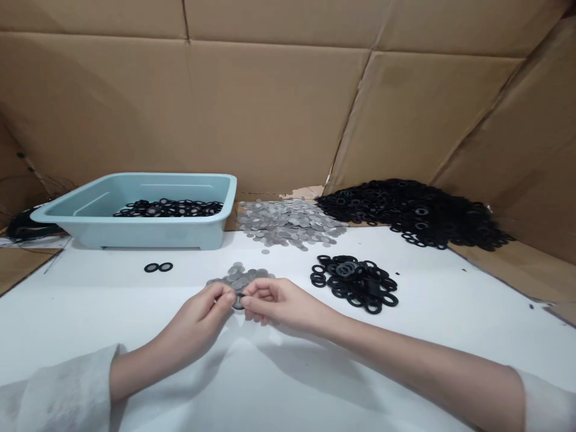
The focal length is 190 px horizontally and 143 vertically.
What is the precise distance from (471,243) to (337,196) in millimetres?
308

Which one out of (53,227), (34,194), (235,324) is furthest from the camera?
(34,194)

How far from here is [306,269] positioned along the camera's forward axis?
0.360 metres

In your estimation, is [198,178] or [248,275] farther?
[198,178]

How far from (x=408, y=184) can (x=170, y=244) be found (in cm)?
67.0

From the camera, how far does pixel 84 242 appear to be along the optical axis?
315 mm

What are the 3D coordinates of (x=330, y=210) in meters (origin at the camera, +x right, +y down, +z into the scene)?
(0.109, -0.019, 0.546)

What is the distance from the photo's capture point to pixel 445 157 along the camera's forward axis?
63.1cm

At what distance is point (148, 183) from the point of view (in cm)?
43.6

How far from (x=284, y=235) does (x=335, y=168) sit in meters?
0.305

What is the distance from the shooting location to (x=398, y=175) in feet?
2.122

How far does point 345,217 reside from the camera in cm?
53.7

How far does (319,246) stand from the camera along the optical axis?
0.430 meters

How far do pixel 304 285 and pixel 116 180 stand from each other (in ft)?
1.672

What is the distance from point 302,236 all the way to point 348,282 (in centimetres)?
15.0

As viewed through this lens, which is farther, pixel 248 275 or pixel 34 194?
pixel 34 194

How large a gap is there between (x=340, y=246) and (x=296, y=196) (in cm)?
26.8

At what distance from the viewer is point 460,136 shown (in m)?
0.591

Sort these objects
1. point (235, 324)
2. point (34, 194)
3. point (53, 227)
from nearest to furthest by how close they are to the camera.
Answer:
point (235, 324), point (53, 227), point (34, 194)

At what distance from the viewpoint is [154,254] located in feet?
1.096

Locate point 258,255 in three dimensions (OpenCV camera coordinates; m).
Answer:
(-0.060, 0.102, 0.377)

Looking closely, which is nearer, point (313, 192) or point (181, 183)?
point (181, 183)

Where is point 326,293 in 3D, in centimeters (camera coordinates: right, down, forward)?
(5.8, 16.3, 32.4)
